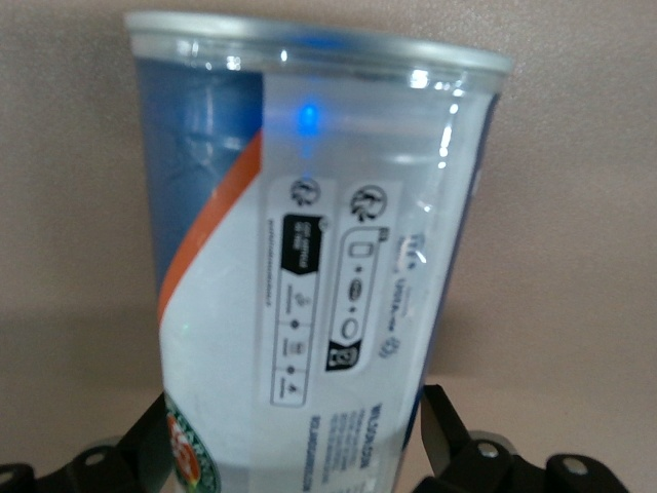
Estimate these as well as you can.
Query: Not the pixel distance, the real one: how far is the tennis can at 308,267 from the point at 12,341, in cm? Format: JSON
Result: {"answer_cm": 15.1}
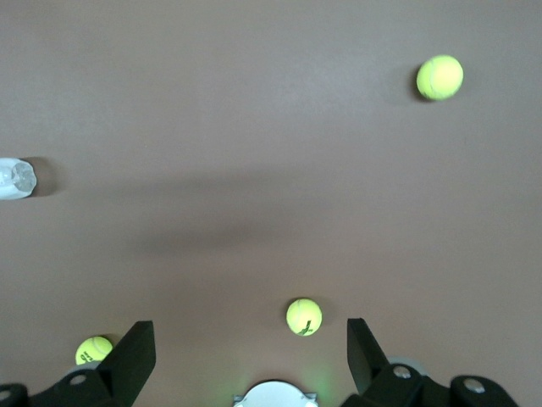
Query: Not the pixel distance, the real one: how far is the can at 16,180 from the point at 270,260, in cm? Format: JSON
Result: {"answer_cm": 48.0}
